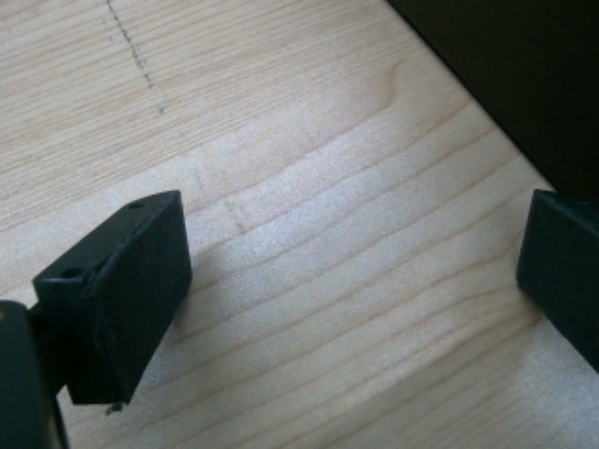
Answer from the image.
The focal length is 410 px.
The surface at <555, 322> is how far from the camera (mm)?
That's 79 mm.

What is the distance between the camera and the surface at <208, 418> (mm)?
It's 88 mm away.

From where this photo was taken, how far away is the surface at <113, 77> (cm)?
Maybe 12.9 cm.

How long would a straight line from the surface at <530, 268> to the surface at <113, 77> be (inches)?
roughly 5.1 in

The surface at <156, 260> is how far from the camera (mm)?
About 79 mm from the camera.

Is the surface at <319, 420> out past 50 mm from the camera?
yep

